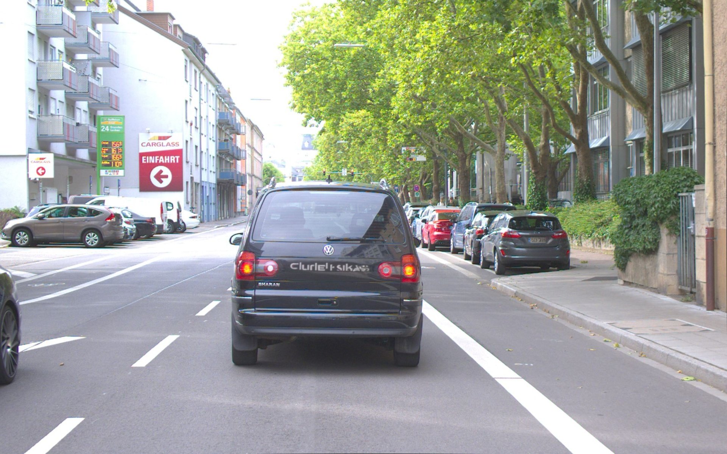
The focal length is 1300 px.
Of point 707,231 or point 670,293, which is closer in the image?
point 707,231

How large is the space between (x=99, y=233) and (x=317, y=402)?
3995 cm

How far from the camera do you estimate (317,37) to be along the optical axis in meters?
65.5

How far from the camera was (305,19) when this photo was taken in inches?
3097

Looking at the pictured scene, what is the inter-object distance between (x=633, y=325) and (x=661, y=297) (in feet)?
12.8

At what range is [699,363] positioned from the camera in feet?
39.3

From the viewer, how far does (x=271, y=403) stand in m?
9.76

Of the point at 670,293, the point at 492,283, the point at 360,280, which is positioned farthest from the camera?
the point at 492,283

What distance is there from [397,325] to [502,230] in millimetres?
21058

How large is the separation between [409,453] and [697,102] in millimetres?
40246

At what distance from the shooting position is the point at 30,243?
160ft

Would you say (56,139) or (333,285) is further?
(56,139)

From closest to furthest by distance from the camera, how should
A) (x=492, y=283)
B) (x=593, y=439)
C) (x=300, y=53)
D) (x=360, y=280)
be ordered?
1. (x=593, y=439)
2. (x=360, y=280)
3. (x=492, y=283)
4. (x=300, y=53)

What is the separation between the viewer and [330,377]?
11327 mm

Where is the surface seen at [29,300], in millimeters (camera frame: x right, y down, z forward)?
(-2857, 664, 11167)

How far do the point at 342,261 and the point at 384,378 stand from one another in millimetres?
1192

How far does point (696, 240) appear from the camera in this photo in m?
19.1

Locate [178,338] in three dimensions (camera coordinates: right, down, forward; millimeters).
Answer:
(-2050, 1288, 14526)

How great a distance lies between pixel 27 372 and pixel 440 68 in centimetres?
3588

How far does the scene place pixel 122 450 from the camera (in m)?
7.86

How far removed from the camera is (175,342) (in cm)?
1419

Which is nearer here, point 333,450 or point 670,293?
point 333,450

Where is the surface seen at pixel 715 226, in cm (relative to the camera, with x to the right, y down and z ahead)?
(475, 5, 1738)
